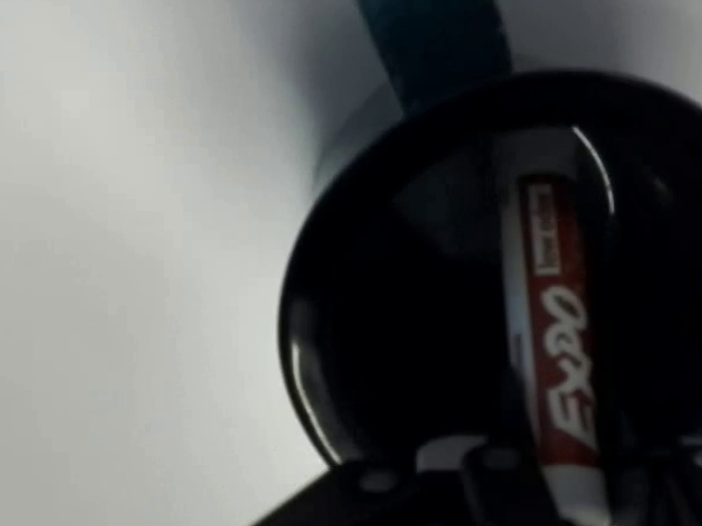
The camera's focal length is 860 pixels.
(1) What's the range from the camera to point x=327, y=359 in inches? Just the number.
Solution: 6.8
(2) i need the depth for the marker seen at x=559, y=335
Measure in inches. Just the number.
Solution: 6.4
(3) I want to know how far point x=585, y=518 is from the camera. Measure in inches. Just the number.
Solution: 5.5
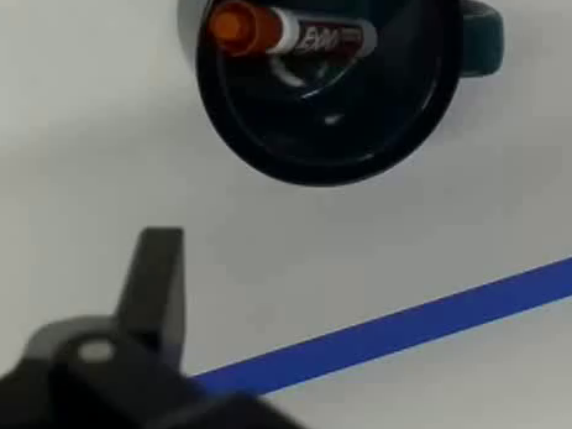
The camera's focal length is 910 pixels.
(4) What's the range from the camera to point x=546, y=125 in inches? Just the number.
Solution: 18.2
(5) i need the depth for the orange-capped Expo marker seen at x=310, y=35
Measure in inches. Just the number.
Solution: 13.4
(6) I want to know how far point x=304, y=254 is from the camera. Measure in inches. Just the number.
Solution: 18.0
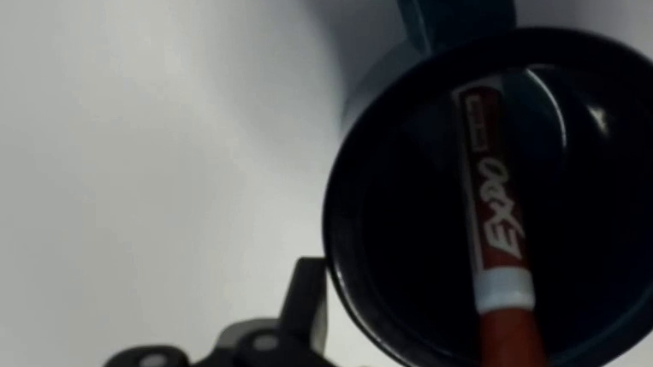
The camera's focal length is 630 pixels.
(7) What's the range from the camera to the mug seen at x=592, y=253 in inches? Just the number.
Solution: 7.6
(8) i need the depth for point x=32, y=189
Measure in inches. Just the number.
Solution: 10.0
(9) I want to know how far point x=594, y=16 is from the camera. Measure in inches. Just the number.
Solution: 9.0
